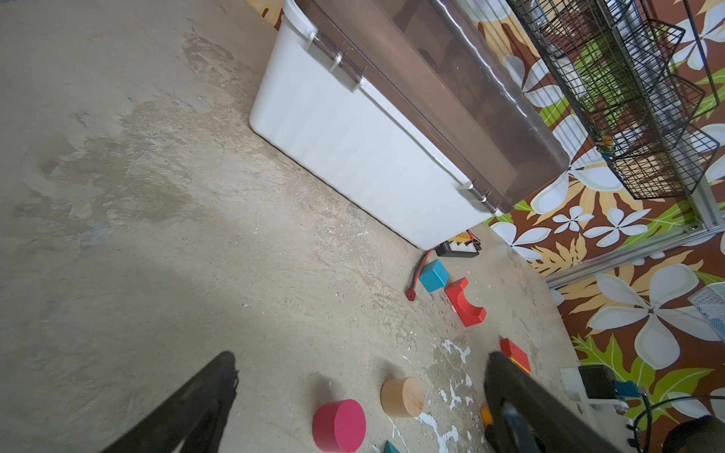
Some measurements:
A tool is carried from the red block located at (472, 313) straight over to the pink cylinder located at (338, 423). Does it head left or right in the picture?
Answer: left
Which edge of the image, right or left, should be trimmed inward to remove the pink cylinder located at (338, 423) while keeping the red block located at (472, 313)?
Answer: left
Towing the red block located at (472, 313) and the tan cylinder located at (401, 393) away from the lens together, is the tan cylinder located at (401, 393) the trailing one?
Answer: yes
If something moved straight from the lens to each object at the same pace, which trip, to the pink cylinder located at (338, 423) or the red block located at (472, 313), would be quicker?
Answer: the pink cylinder
